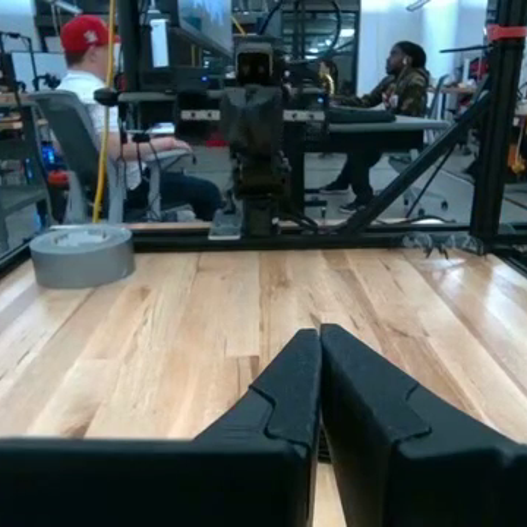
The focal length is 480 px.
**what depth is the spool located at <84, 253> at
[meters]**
It's about 0.629 meters away.

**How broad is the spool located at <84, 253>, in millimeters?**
131 millimeters, roughly.

